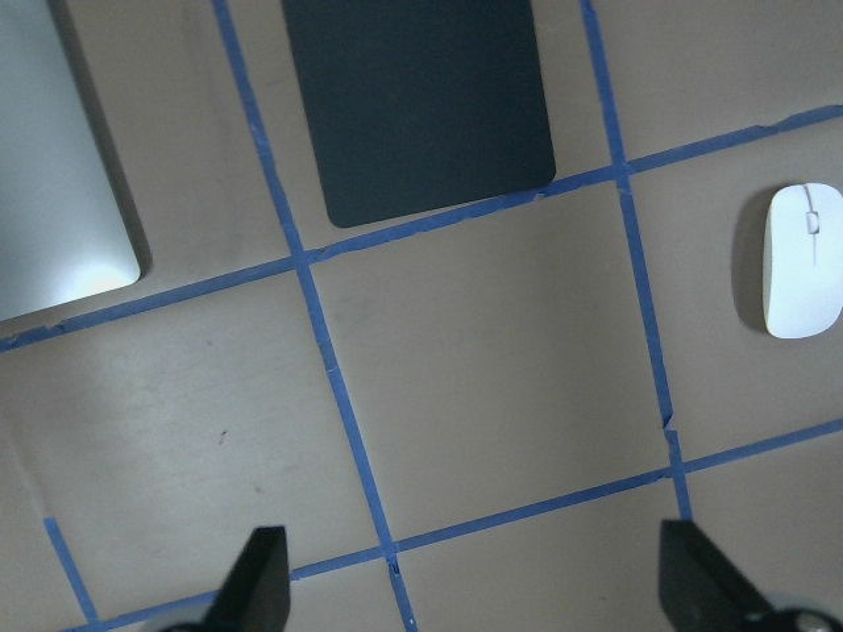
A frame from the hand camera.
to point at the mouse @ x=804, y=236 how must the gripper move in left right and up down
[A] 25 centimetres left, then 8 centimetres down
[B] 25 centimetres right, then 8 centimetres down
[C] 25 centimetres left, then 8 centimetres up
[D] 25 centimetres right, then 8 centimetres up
[D]
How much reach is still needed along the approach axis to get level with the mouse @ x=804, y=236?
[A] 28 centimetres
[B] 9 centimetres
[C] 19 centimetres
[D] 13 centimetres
[A]
